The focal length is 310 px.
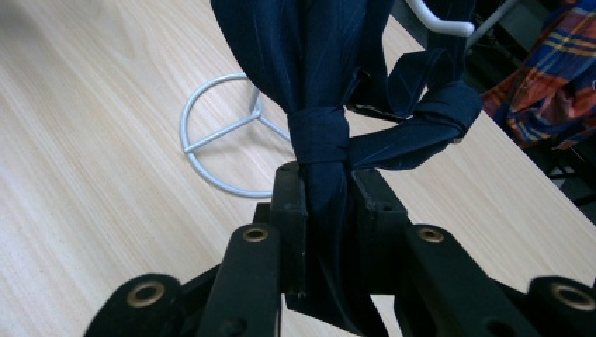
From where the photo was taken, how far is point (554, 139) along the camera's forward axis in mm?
784

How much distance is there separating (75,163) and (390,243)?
0.849 ft

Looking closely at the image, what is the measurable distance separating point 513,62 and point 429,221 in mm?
1688

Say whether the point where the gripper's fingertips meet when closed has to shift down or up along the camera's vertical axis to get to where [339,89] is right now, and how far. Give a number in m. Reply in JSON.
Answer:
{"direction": "up", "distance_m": 0.029}

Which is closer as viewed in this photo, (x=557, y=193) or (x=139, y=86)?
(x=139, y=86)

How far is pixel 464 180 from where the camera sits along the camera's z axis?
0.36 m

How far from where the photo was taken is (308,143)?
0.09 metres

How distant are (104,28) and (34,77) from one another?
0.263ft

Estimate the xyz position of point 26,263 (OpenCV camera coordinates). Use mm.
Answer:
(-183, 64, 205)

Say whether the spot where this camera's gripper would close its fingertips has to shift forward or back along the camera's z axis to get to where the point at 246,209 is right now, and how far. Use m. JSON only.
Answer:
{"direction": "forward", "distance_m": 0.155}

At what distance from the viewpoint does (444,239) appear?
69 mm

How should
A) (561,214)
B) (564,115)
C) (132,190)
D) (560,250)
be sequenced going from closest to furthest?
(132,190), (560,250), (561,214), (564,115)

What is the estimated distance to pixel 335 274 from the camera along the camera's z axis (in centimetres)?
8.4

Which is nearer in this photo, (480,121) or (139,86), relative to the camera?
(139,86)

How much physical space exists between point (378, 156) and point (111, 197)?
0.22 m

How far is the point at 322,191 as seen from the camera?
86 mm

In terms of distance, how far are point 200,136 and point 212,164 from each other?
0.100ft

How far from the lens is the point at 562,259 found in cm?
36.2

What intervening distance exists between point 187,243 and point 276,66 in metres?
0.20

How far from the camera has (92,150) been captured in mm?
248

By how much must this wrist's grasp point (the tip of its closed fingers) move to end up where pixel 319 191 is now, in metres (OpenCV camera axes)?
(-0.003, 0.000, -0.026)

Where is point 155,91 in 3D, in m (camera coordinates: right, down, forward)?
(-0.134, -0.072, 0.287)

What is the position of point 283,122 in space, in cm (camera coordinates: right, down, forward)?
(-1.5, -4.7, 31.8)

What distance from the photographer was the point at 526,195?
1.267 ft

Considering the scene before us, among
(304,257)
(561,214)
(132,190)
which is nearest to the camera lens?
(304,257)

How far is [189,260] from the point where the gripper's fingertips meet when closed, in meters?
0.17

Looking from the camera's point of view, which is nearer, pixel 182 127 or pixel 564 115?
pixel 182 127
